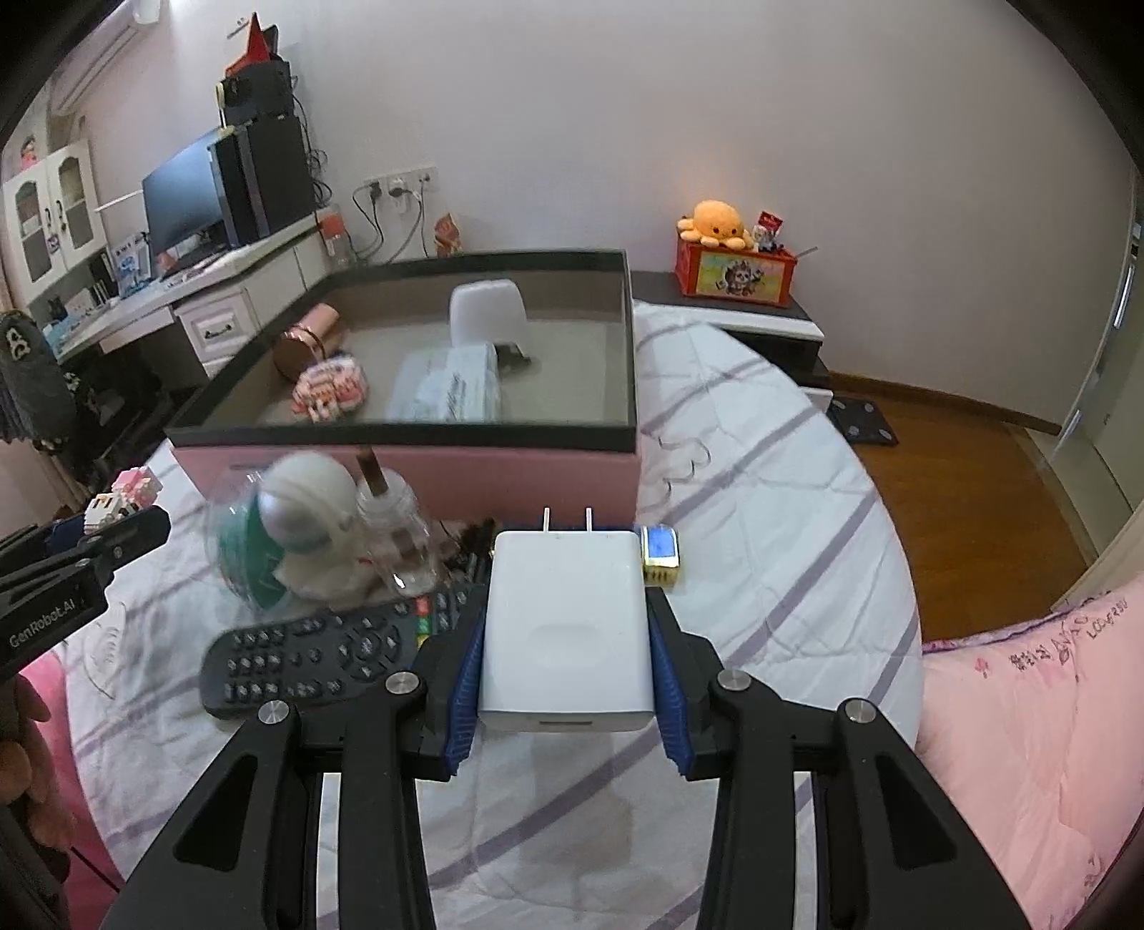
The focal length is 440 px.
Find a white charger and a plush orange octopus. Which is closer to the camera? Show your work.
White charger: pixel (565, 621), depth ≈ 9.9 cm
Plush orange octopus: pixel (716, 224), depth ≈ 97.2 cm
Depths: 9.9 < 97.2
Closer: white charger
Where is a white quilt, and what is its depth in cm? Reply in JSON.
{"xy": [554, 831], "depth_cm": 11.5}
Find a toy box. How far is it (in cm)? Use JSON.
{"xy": [721, 272], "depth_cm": 106.5}
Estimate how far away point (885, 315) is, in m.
1.248
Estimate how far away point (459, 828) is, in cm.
11.6
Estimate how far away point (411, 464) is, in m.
0.185
